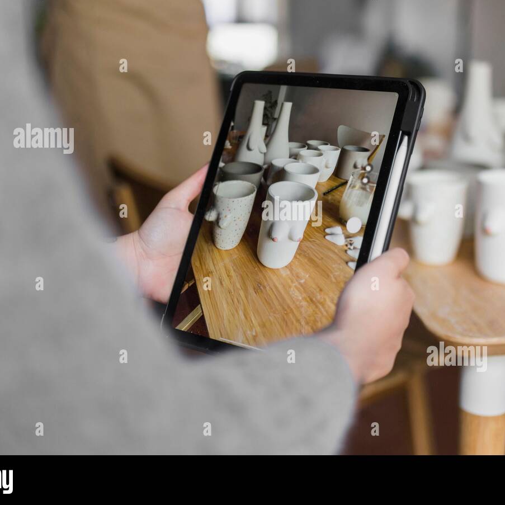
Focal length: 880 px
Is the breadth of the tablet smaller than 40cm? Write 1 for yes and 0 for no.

1

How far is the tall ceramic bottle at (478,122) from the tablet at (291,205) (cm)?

56.0cm

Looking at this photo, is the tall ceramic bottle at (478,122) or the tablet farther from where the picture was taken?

The tall ceramic bottle

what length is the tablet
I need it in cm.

28.4cm

